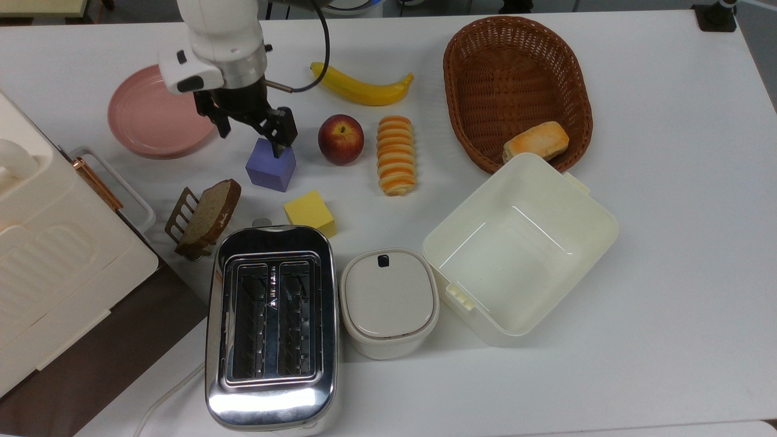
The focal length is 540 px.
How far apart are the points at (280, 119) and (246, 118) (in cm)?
5.2
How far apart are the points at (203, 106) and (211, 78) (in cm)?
14.5
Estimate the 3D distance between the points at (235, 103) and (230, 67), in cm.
7.2
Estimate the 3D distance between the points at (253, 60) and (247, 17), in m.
0.062
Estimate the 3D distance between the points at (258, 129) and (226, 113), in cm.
5.0
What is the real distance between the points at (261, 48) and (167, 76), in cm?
11.6
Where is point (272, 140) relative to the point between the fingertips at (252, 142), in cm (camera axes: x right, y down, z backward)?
4.4, 0.4, 5.3
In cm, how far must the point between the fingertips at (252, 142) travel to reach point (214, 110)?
7.4
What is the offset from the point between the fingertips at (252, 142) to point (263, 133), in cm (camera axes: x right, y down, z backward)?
3.2, -0.4, 6.6
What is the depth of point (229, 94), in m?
0.695
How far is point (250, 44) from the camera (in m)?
0.636
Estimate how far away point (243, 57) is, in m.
0.641
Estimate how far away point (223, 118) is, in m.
0.786
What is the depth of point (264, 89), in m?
0.727
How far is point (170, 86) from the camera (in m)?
0.648
